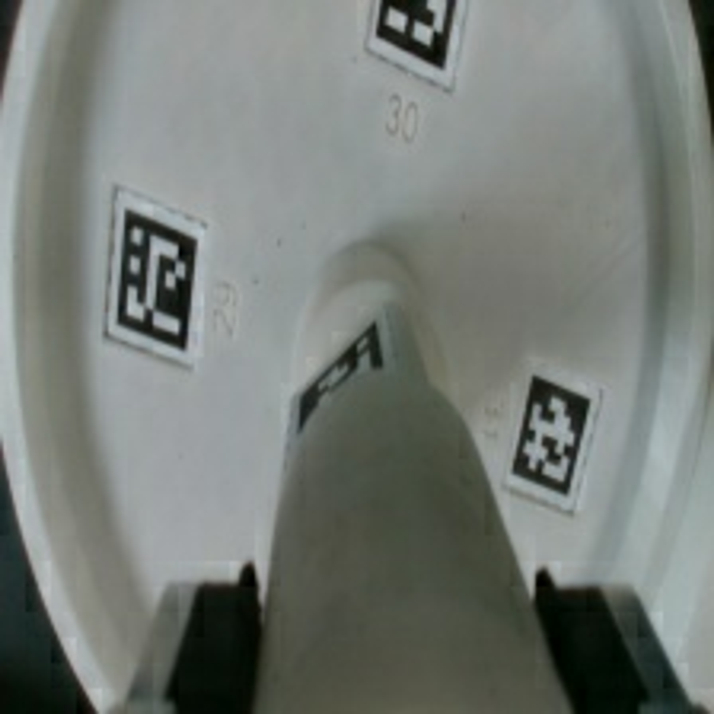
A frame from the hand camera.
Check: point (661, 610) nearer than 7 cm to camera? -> no
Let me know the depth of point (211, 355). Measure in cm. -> 15.0 cm
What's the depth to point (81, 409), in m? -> 0.149 m
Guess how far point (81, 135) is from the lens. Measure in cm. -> 13.7 cm
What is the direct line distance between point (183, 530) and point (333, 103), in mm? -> 88 mm
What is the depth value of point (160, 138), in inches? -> 5.5 in
